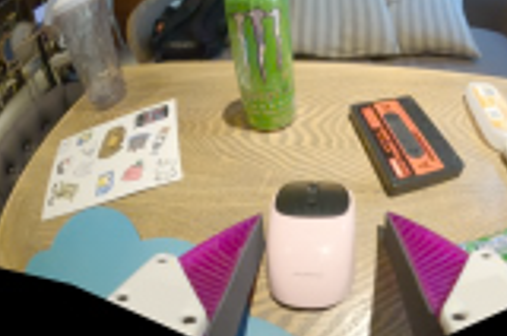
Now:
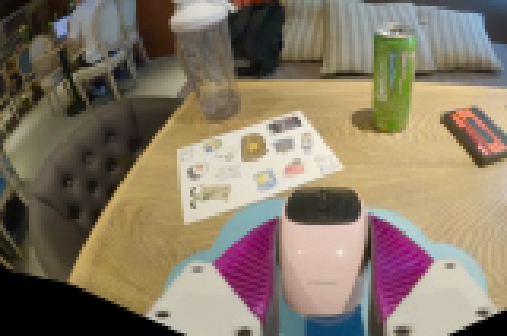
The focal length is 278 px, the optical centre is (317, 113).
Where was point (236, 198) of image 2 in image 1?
[78, 199]
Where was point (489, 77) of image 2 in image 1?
[463, 64]
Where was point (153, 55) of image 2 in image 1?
hidden
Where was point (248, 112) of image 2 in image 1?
[130, 100]
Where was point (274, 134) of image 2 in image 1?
[135, 128]
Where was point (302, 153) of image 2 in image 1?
[149, 153]
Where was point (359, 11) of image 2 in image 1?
out of view
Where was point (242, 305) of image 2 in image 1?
out of view
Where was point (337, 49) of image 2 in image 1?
hidden
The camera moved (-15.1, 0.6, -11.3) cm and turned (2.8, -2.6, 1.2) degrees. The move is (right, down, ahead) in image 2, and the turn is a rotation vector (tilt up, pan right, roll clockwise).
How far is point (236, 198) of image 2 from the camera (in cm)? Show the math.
Match in image 1: (78, 199)
Lens distortion: too large to triangulate
Depth ≈ 31.9 cm
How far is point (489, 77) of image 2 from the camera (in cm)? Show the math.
Match in image 1: (463, 64)
Lens distortion: too large to triangulate
Depth ≈ 96.7 cm
